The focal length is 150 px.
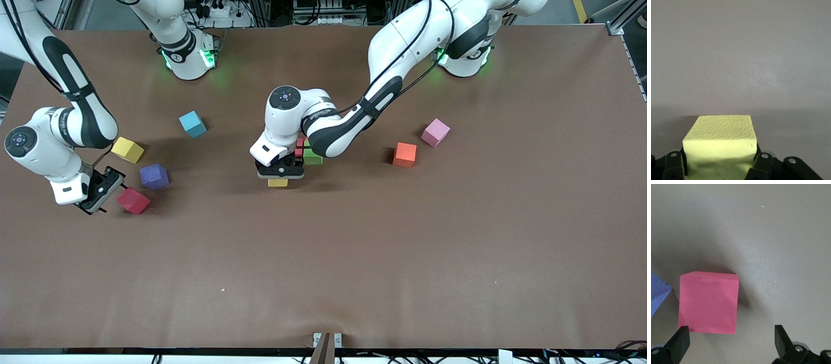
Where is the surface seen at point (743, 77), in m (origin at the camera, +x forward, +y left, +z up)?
(0.235, -0.003, 0.021)

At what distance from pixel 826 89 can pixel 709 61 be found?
21.4 cm

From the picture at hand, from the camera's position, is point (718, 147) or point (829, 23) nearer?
point (718, 147)

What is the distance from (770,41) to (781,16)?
48mm

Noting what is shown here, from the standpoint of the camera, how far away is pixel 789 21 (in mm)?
256

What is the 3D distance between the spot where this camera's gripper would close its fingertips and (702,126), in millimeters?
44

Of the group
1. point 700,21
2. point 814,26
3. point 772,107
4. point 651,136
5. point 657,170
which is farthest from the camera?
point 814,26

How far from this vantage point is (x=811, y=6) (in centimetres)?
26.6

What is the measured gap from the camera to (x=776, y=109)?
0.248m

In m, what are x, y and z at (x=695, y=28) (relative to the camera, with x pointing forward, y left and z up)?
(0.217, 0.070, 0.093)

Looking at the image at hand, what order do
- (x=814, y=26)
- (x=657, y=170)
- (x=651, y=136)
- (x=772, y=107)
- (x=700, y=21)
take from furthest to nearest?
1. (x=814, y=26)
2. (x=772, y=107)
3. (x=700, y=21)
4. (x=651, y=136)
5. (x=657, y=170)

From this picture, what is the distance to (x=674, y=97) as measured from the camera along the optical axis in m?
0.208

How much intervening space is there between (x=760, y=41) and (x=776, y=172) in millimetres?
196

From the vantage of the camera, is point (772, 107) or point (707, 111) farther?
point (772, 107)

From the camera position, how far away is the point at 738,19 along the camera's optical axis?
235mm

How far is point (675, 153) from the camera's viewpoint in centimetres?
11.2

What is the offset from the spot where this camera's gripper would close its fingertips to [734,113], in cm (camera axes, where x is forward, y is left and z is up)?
(6.7, -0.9, 2.6)

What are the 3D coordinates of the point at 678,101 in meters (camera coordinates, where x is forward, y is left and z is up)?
(0.209, 0.092, -0.017)

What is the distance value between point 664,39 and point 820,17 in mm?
268

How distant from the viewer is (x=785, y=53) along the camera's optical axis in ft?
0.831

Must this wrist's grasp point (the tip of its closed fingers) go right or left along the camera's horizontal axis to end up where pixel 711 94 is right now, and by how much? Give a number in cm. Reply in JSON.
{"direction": "left", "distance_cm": 2.6}

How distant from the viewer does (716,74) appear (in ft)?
0.734

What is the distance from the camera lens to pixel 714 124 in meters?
0.140

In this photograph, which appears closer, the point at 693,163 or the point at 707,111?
the point at 693,163

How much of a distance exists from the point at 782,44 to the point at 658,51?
19.6 centimetres

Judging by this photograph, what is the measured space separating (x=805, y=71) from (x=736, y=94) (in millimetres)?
129

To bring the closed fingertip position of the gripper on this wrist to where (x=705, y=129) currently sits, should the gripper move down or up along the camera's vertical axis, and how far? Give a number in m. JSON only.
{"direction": "up", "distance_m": 0.029}
